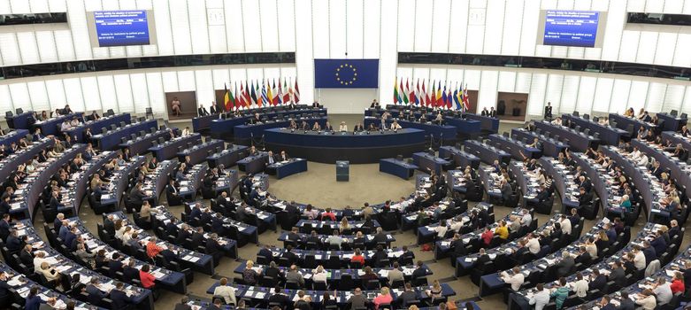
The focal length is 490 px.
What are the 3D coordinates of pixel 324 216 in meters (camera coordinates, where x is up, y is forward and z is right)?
(-2.46, 19.47, -0.85)

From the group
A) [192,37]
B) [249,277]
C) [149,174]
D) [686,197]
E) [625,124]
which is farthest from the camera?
[192,37]

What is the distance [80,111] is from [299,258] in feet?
93.0

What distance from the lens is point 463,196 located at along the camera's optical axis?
75.7 ft

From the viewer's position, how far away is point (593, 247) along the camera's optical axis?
15453mm

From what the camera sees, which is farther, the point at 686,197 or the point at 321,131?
the point at 321,131

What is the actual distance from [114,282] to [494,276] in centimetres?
1123

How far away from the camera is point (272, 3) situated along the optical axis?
124 feet

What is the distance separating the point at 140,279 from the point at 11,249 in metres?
4.84

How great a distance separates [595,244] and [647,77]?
2256 centimetres

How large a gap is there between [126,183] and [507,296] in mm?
17919

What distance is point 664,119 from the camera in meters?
28.4

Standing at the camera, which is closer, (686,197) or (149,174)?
(686,197)

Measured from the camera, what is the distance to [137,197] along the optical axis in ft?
69.5

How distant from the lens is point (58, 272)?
46.5 feet

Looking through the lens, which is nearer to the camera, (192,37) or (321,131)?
(321,131)

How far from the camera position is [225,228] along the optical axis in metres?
18.5

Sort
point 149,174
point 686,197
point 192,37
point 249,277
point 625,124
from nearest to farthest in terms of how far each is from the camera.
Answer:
point 249,277 < point 686,197 < point 149,174 < point 625,124 < point 192,37

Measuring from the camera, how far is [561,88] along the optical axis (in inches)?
1468

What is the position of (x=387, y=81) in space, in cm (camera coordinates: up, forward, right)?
(608, 3997, 349)

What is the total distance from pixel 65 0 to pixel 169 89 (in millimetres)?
9094

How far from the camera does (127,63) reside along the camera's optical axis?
117 ft

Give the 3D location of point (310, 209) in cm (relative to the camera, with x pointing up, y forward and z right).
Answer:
(-222, 1986, -141)
